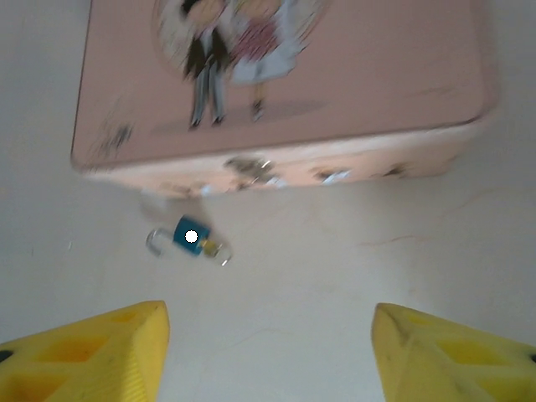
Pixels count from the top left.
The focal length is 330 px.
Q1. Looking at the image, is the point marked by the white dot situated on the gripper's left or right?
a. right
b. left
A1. b

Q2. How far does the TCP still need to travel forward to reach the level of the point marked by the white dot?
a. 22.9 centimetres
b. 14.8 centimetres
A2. b

